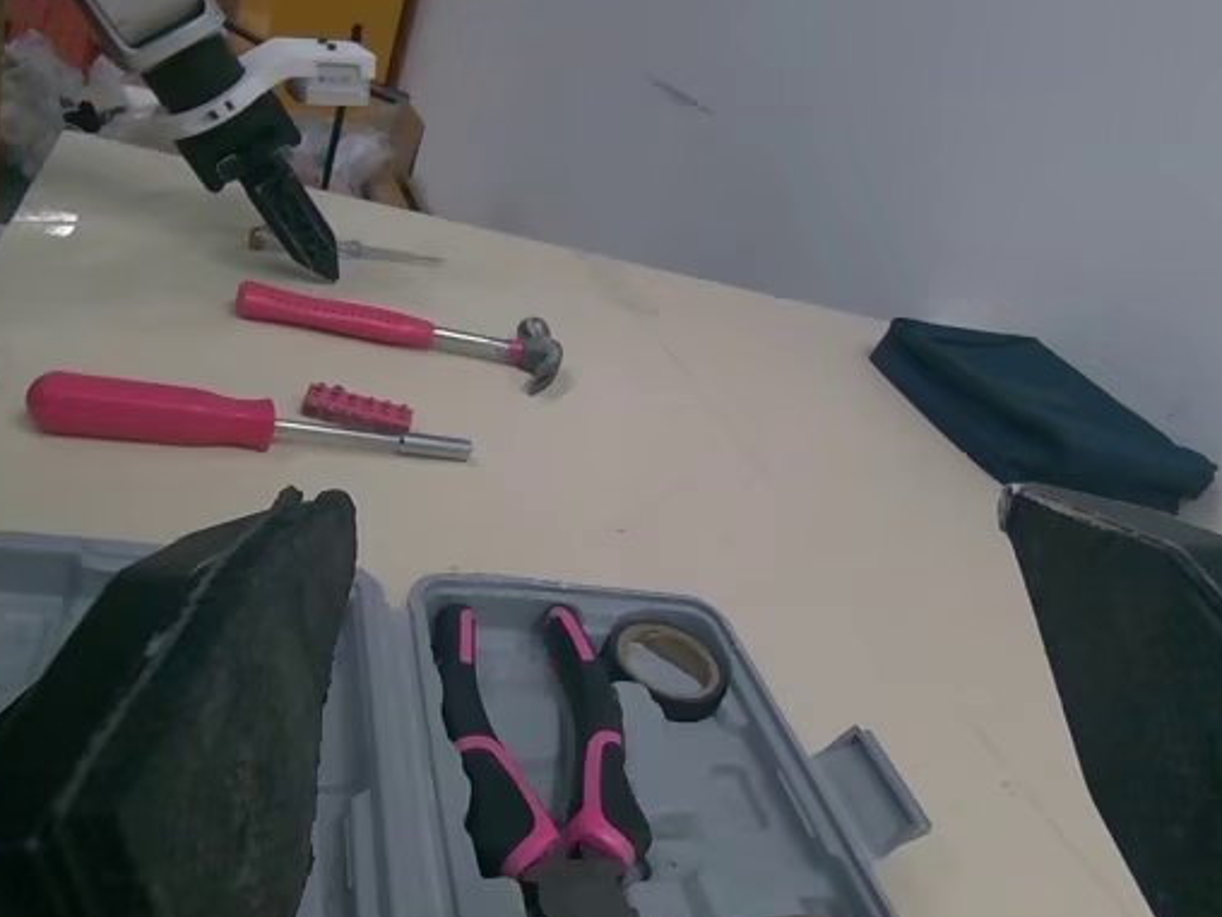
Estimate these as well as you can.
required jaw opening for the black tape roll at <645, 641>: 4.4 centimeters
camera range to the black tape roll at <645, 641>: 33.5 centimeters
